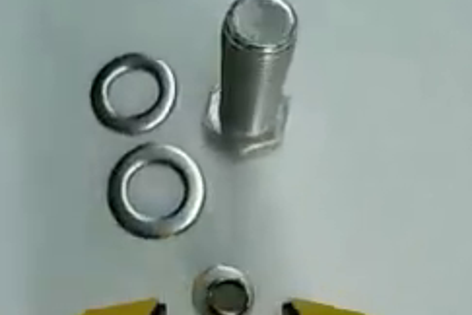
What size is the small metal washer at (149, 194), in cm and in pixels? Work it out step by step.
Physical size: about 3.5 cm
Opposite edges: (112, 213), (199, 169)
Size in pixels = sqrt((199 - 112)^2 + (213 - 169)^2) = 97 px
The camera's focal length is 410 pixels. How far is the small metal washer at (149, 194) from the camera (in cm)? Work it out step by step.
Depth = focal length * physical size / size in pixels = 410 * 3.5 / 97 = 14.8 cm
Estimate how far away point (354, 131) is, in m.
0.15
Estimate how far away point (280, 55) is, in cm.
9.9
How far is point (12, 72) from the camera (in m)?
0.17
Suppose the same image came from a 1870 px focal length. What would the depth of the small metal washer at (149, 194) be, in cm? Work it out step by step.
Depth = focal length * physical size / size in pixels = 1870 * 3.5 / 97 = 67.5 cm
